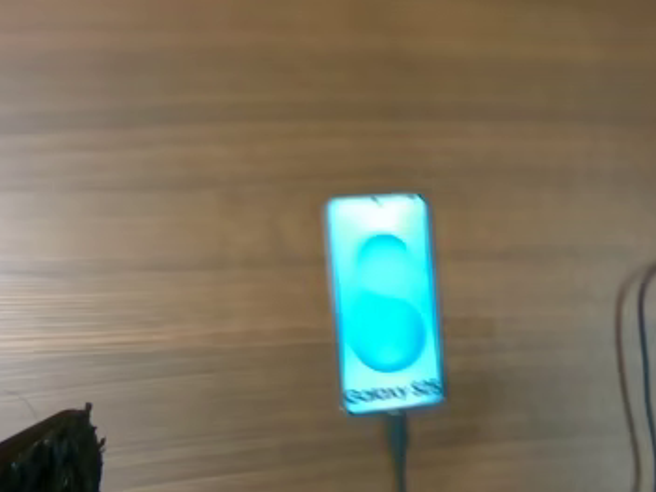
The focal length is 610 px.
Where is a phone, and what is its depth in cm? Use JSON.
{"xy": [377, 224], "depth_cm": 41.7}
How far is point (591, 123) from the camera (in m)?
0.47
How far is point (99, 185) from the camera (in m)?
0.39
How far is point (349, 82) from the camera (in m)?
0.43
